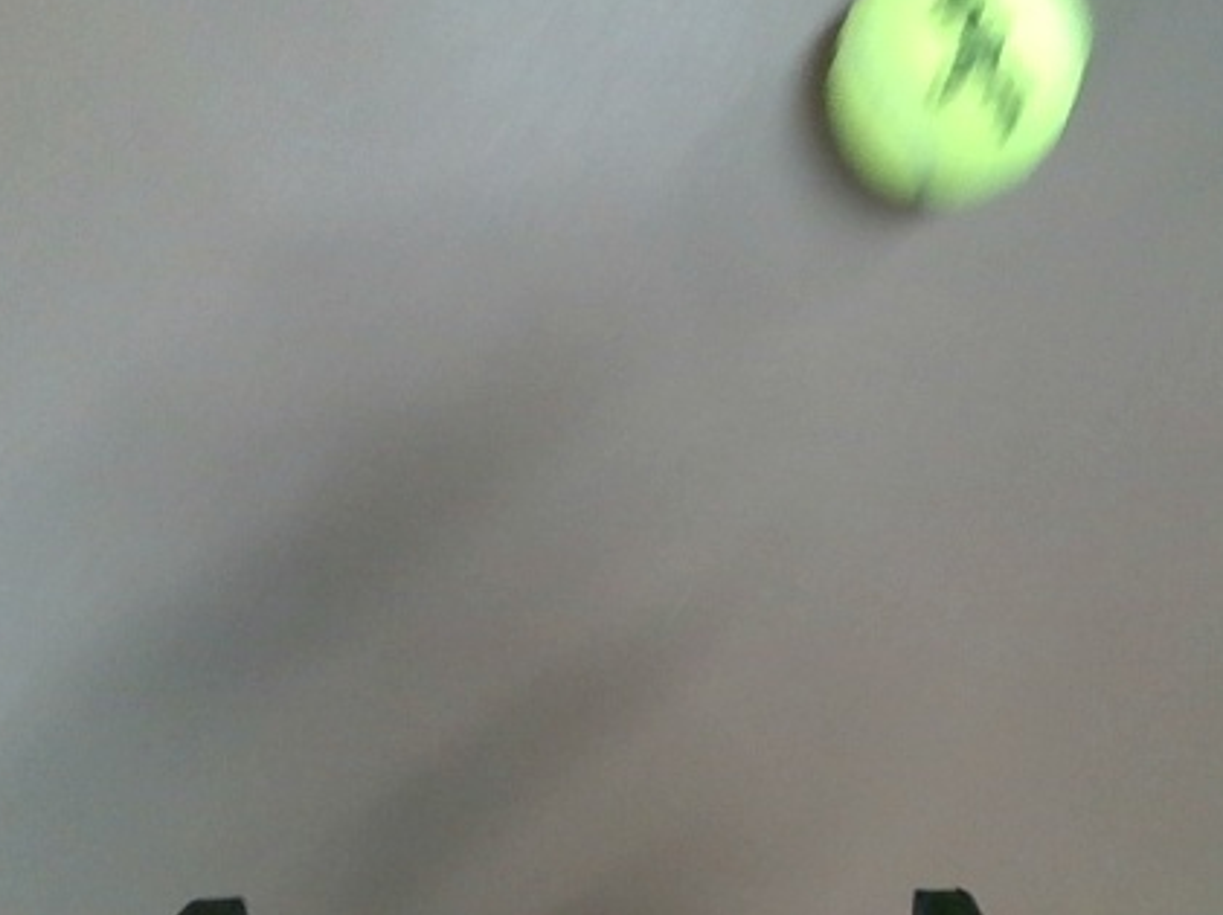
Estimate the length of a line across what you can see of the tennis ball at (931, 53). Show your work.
True size: about 6.6 cm
Endpoints: (840, 27), (1075, 94)
Apparent size = sqrt((1075 - 840)^2 + (94 - 27)^2) = 244 px
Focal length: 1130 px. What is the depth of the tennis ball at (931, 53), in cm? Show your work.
Distance from the camera = focal length * true size / apparent size = 1130 * 6.6 / 244 = 30.6 cm
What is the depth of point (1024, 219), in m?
0.361
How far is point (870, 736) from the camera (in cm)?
40.7
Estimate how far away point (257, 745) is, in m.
0.378
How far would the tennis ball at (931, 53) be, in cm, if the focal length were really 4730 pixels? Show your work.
Distance from the camera = focal length * true size / apparent size = 4730 * 6.6 / 244 = 127.9 cm
